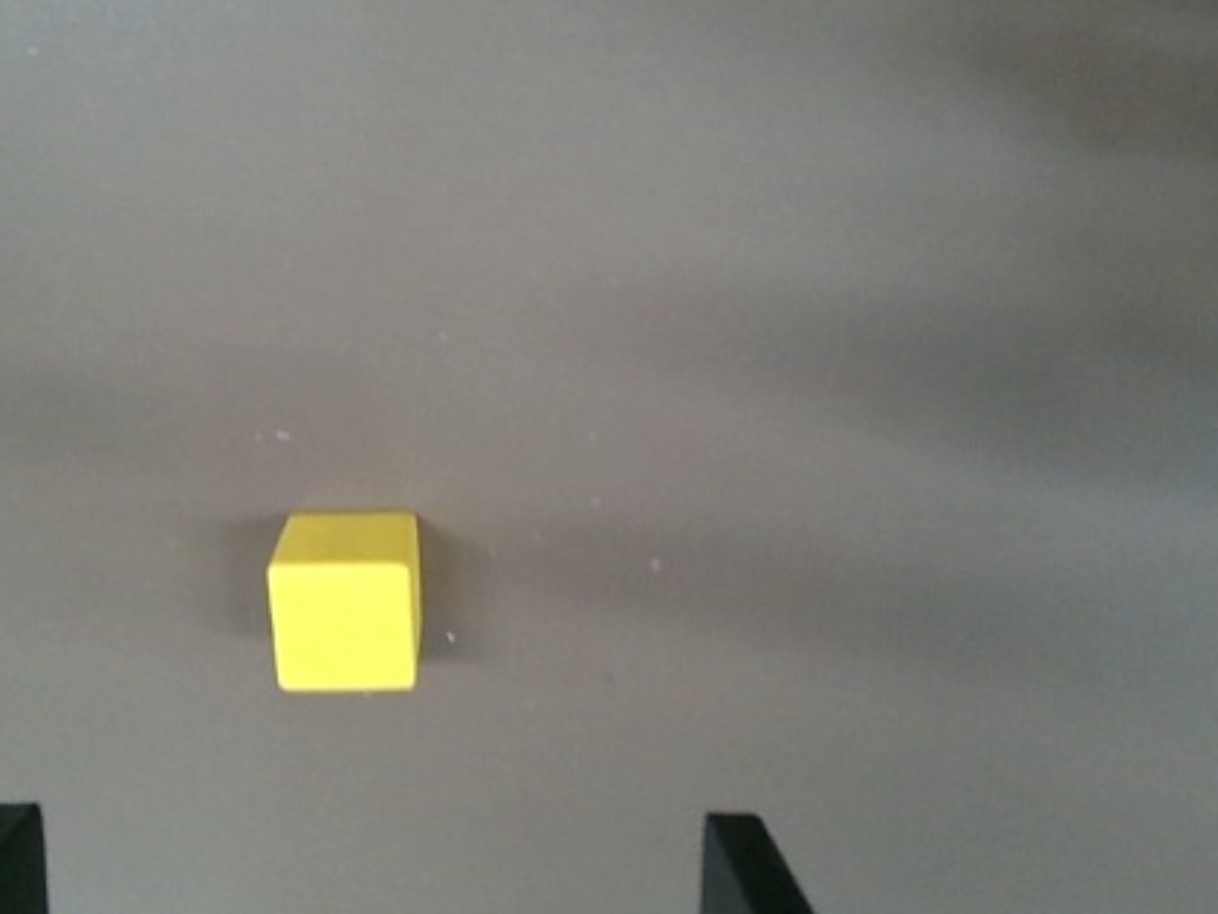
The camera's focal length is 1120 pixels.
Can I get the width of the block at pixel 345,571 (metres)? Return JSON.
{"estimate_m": 0.053}
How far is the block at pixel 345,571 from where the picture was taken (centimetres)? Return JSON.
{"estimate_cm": 38.8}
